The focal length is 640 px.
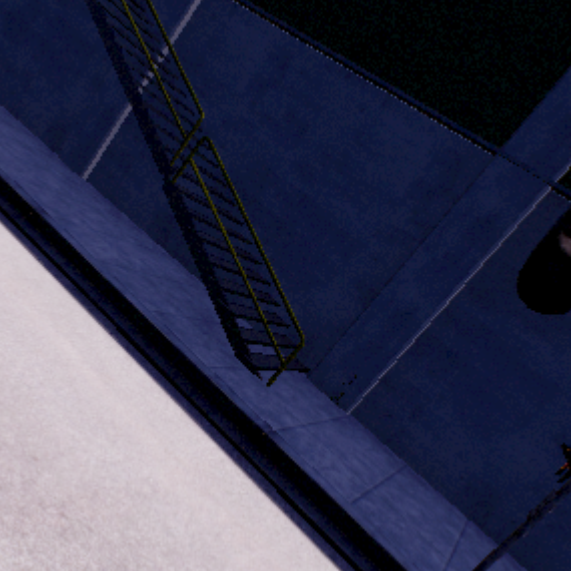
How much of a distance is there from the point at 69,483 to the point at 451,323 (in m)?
8.43

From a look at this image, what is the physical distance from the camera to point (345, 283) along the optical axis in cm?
1244

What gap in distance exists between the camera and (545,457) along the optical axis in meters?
11.1

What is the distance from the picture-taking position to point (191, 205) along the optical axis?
1370 centimetres

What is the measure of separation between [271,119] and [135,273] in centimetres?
480

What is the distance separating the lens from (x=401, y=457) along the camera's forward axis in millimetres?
11704

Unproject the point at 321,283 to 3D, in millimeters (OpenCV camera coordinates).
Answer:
(569, 4, 12579)

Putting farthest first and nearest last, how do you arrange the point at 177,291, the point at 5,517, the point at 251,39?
the point at 251,39
the point at 177,291
the point at 5,517

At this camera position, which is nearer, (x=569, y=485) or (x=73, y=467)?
(x=73, y=467)

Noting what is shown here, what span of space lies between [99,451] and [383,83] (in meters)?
9.30

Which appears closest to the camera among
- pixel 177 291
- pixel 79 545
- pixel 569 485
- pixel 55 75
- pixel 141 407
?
pixel 79 545

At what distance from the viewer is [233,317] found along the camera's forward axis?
1016cm

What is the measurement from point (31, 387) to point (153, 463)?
1359mm

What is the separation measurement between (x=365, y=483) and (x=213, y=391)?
8.32ft

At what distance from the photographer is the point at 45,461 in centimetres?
462

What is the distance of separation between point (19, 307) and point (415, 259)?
729 cm

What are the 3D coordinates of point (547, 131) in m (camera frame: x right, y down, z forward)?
(3.98, -2.38, 11.54)

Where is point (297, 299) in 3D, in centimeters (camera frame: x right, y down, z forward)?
(13, 31, 1269)

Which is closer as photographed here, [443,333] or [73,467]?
[73,467]

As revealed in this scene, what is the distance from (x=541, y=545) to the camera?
1089 cm

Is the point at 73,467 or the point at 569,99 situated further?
the point at 569,99

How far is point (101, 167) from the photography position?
14594 mm

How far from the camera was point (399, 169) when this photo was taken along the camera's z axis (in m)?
12.4
